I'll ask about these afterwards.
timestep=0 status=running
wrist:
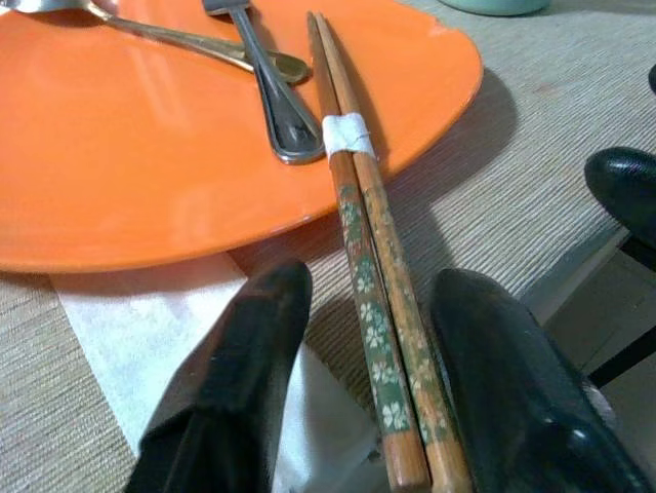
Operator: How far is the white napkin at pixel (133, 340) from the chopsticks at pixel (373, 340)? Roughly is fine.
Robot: The distance is about 3 in.
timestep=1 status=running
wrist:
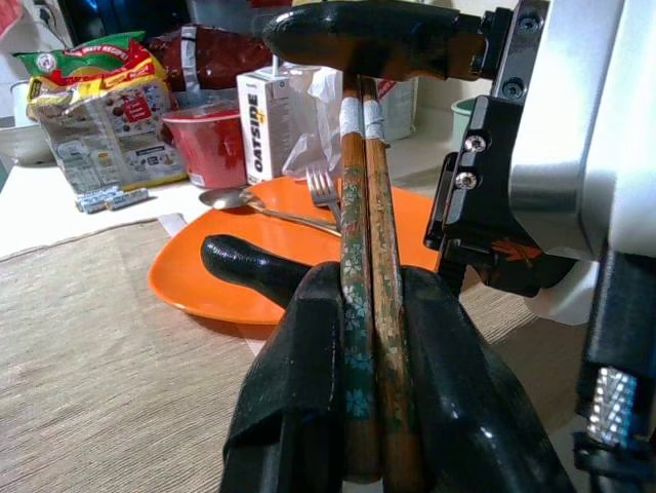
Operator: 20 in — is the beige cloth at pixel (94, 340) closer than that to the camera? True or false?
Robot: true
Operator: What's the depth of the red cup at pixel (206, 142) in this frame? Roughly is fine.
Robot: 18 in.
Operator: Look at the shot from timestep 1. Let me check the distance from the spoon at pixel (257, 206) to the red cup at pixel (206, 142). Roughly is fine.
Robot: I get 5 in.
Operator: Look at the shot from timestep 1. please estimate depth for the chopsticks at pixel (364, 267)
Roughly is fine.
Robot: 3 in, roughly.
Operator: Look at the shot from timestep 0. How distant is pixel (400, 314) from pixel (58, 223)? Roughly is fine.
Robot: The distance is about 4 in.
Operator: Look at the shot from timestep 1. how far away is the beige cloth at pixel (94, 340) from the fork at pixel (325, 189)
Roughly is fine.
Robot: About 10 in.
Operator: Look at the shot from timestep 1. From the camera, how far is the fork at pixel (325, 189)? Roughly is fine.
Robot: I'd say 16 in.
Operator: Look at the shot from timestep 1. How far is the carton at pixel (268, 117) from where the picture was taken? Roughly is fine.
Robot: About 16 in.
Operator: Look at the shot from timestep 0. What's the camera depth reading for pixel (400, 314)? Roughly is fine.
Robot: Around 4 in.
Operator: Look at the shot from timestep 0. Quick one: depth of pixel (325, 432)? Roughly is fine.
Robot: Close to 4 in.
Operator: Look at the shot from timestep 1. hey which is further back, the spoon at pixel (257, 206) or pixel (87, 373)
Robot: I'd go with the spoon at pixel (257, 206).
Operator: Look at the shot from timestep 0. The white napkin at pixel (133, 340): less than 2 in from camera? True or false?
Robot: false
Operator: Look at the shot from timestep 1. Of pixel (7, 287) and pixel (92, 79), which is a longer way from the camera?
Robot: Pixel (92, 79) sits farther back.
